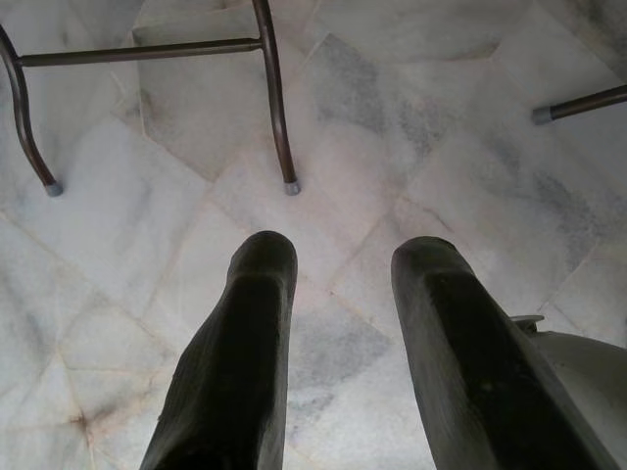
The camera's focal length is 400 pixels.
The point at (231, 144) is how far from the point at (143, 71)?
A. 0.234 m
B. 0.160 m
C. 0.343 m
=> A. 0.234 m
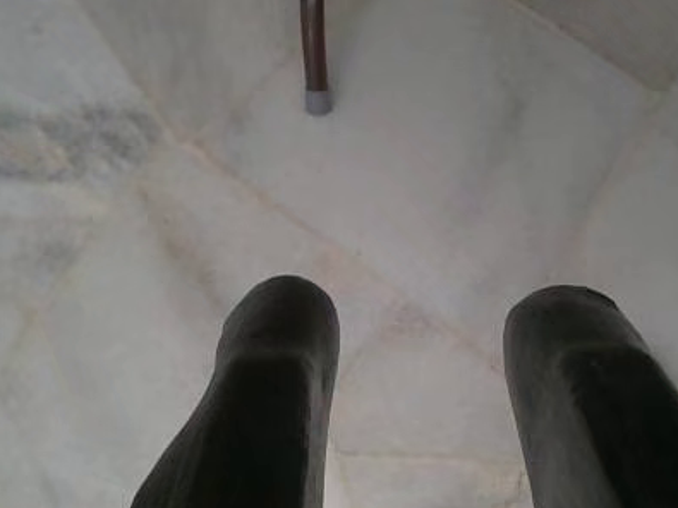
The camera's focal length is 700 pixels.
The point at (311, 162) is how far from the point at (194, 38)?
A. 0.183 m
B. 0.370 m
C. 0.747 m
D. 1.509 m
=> A. 0.183 m
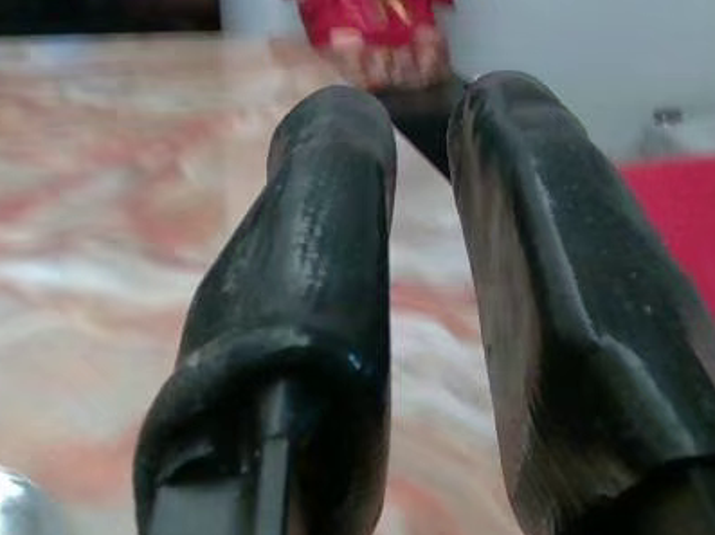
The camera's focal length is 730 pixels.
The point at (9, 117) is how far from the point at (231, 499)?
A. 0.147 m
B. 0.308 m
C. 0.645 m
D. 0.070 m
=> C. 0.645 m
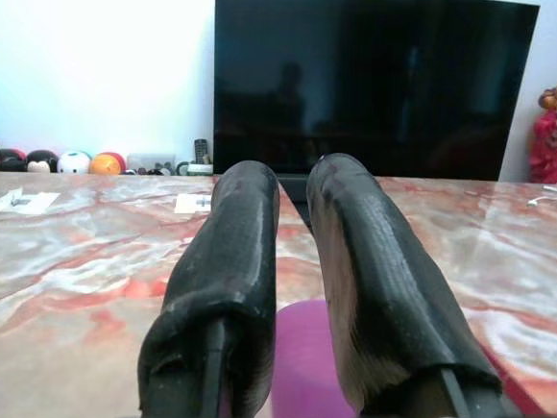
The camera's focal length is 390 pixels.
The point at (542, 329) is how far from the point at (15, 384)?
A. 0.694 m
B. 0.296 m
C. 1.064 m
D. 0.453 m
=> D. 0.453 m
